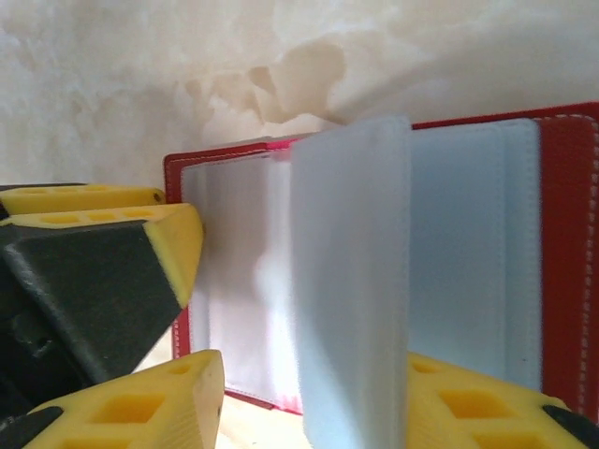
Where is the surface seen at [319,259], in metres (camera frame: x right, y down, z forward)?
(0.006, 0.009, 0.102)

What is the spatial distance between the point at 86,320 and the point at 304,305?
64 millimetres

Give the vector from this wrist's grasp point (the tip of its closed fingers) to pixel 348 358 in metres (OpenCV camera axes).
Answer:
(0.012, -0.001, 0.005)

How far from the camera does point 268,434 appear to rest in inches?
6.37

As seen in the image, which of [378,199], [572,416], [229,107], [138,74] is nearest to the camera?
[572,416]

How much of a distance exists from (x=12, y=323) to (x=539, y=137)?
0.477 ft

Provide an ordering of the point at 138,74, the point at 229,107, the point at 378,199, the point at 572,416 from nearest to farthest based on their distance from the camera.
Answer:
the point at 572,416 → the point at 378,199 → the point at 229,107 → the point at 138,74

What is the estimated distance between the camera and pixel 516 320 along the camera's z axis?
0.318ft

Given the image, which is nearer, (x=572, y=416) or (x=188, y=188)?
(x=572, y=416)

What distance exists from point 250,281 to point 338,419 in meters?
0.06

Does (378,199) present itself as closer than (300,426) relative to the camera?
Yes

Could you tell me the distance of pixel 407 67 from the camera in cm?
10.9

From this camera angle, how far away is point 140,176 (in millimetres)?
184

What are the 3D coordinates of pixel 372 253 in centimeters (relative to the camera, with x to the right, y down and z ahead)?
(1.8, 0.6, 9.2)

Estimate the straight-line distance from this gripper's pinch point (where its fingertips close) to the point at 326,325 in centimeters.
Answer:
1.4

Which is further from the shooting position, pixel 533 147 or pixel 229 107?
pixel 229 107

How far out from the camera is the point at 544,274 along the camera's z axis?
0.305ft

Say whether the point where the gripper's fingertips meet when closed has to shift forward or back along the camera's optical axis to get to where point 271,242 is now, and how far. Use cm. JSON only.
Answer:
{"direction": "forward", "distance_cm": 4.7}

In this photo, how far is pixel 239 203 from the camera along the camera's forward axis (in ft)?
0.48

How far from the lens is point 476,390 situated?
7.0cm

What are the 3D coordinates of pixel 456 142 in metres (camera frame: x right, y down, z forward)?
(0.043, -0.023, 0.100)

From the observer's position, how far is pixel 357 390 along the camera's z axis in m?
0.10

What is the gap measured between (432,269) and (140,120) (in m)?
0.15

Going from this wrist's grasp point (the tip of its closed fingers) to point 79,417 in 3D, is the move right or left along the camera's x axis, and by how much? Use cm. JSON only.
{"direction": "left", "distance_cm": 3.8}

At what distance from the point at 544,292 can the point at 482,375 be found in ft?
0.11

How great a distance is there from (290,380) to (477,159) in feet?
0.34

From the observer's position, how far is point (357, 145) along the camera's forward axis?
0.09 m
